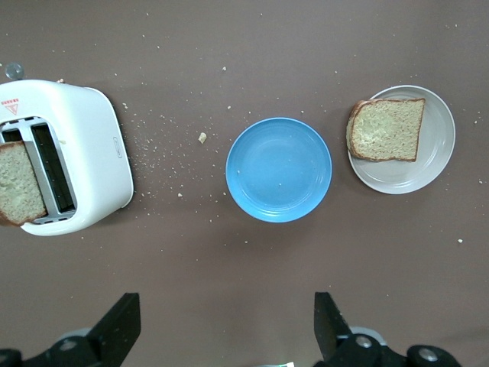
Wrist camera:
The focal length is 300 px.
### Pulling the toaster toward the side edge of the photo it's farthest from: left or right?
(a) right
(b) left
a

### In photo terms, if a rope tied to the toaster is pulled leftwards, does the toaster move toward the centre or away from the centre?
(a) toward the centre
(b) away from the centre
b

